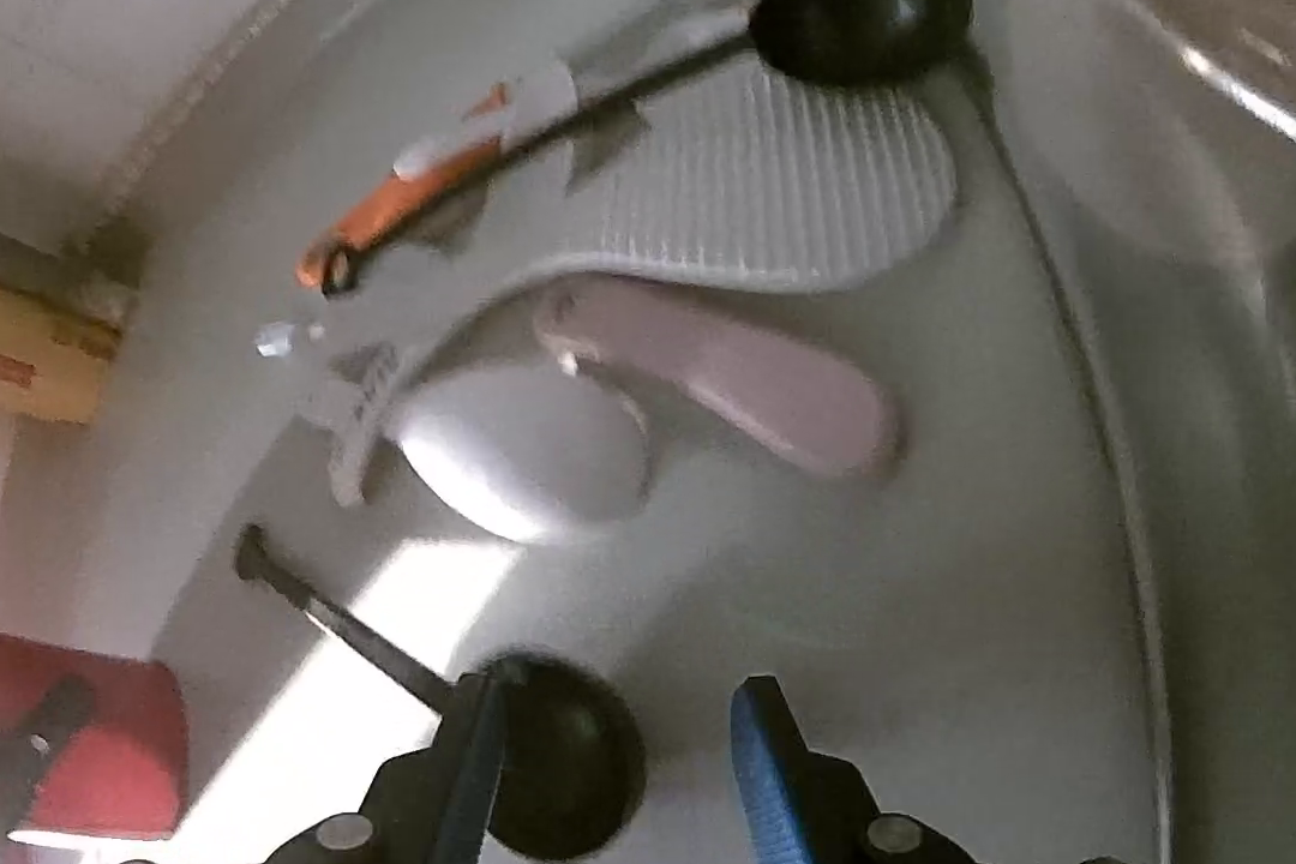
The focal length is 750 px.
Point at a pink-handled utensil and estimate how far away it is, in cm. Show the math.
Position in the image: (738, 387)
Edge pixels: (704, 407), (742, 316)
Size in the image = √((742 - 704)² + (407 - 316)²) = 99 px
Actual size ≈ 2.0 cm
Distance = focal length · actual size / size in the image = 750 · 2.0 / 99 = 15.2 cm
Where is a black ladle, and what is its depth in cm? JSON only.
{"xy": [558, 771], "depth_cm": 13.3}
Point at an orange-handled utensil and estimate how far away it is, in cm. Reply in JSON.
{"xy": [402, 207], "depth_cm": 22.9}
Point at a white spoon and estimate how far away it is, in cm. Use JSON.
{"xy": [522, 471], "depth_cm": 15.9}
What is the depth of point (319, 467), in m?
0.238
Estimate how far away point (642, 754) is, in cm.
14.1
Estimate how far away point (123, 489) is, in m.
0.374
